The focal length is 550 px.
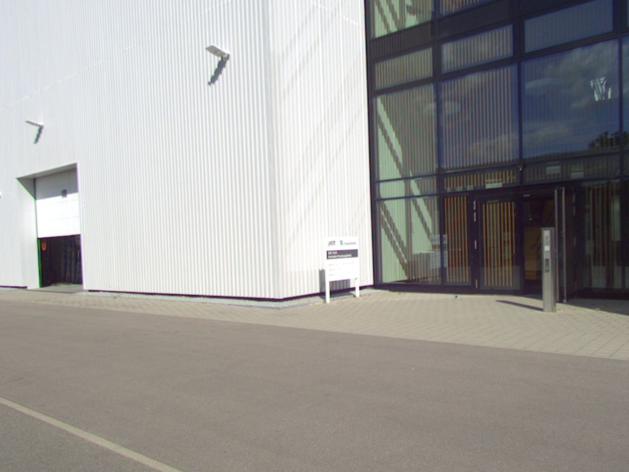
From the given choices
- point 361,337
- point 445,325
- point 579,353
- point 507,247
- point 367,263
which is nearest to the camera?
point 579,353

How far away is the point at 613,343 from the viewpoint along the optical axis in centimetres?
702

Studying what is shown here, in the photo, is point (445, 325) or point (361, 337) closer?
point (361, 337)

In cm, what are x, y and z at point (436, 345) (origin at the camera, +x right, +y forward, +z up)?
(169, 749, -146)

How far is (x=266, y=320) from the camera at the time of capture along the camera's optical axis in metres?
10.5

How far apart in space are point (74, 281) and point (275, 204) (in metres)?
16.2

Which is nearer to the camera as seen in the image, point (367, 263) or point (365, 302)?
point (365, 302)

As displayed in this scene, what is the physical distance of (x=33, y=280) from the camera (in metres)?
22.2

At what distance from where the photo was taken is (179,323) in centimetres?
1100

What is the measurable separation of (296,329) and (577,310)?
5.41m

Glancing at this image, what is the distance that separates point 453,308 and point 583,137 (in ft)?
15.2

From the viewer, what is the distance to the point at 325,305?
41.5ft

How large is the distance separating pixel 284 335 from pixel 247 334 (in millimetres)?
652

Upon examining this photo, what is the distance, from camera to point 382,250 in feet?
52.4

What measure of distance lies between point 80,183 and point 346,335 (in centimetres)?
1346

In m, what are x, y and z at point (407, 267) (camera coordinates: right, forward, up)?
(2.91, 16.93, -0.95)

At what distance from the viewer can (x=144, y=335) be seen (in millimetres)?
9730

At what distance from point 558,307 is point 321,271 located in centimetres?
572

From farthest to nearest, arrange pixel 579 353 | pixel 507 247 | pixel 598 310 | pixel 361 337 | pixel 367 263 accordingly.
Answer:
pixel 367 263 → pixel 507 247 → pixel 598 310 → pixel 361 337 → pixel 579 353

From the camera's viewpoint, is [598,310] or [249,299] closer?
[598,310]

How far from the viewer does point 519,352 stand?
676cm

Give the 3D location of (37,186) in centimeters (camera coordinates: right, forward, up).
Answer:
(-1126, 2236, 195)

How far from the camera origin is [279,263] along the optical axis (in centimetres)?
1256
